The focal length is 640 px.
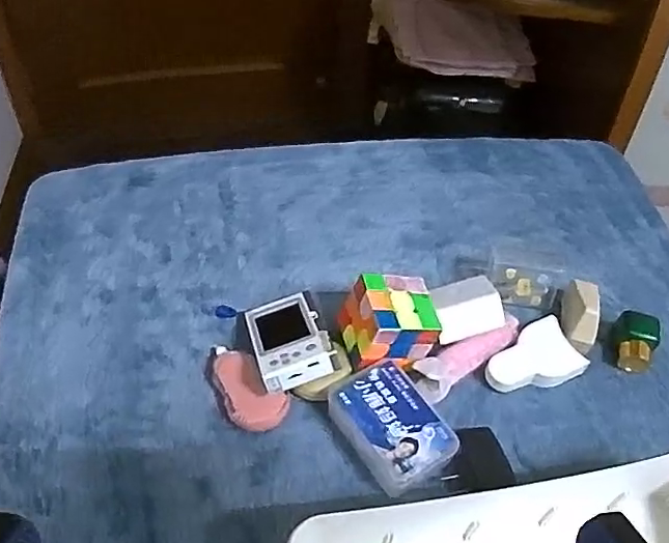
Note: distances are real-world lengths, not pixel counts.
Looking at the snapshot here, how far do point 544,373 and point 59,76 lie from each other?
1386mm

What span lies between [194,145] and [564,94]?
36.31 inches

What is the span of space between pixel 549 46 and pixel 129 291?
91.0cm

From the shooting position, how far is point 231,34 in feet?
4.645

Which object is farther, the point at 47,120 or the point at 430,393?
the point at 47,120

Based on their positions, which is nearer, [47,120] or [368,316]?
[368,316]

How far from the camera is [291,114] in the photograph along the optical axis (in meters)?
1.609

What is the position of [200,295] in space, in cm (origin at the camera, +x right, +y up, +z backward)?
(-10.9, -1.9, -51.3)

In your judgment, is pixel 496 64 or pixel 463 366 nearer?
pixel 463 366

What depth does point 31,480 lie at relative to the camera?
0.406 m

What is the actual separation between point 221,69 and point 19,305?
3.667ft

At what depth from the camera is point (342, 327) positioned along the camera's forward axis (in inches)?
18.95

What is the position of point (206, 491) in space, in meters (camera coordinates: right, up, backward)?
(-0.087, -0.150, -0.412)

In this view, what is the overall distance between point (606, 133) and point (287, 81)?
2.745 ft

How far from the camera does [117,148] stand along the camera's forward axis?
1.559 metres

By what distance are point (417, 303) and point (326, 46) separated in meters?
1.157

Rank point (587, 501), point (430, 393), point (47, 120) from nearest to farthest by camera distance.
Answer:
point (587, 501) < point (430, 393) < point (47, 120)

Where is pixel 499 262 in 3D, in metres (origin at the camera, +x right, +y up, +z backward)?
(0.131, 0.008, -0.496)

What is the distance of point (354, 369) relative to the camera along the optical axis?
46.3 centimetres

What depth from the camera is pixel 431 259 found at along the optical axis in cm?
54.9

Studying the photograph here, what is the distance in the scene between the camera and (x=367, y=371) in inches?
17.45

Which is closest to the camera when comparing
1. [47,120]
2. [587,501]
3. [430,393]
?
[587,501]

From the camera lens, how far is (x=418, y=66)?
1105mm
